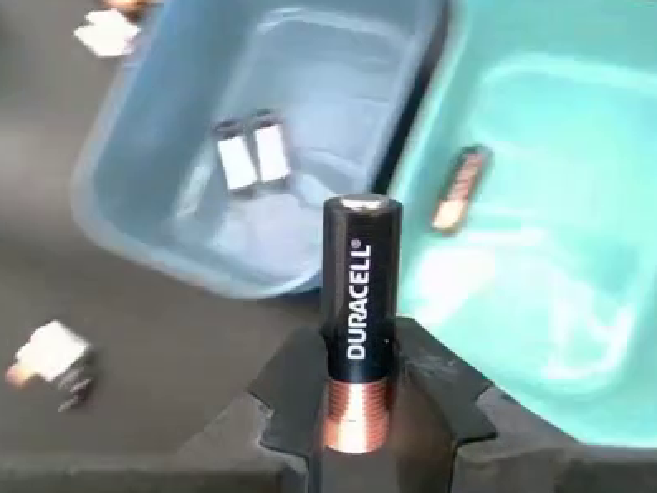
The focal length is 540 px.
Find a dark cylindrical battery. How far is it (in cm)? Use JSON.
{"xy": [361, 217], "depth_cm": 9.2}
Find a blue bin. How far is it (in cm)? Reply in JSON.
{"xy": [292, 35], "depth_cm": 35.5}
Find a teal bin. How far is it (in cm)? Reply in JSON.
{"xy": [623, 78], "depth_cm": 28.0}
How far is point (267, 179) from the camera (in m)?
0.339
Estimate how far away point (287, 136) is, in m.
0.341
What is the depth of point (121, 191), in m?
0.301
